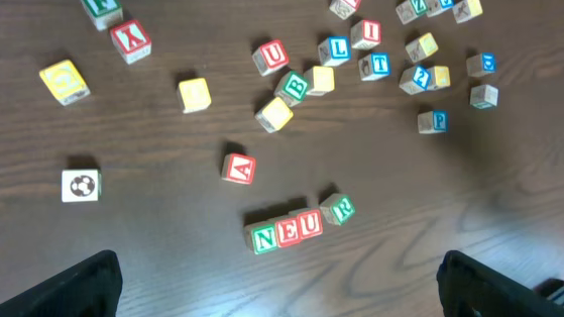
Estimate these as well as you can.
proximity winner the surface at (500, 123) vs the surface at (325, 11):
The surface at (325, 11)
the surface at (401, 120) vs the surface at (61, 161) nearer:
The surface at (61, 161)
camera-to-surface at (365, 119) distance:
19in
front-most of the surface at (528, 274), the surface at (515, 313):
The surface at (515, 313)
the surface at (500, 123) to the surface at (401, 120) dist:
9in
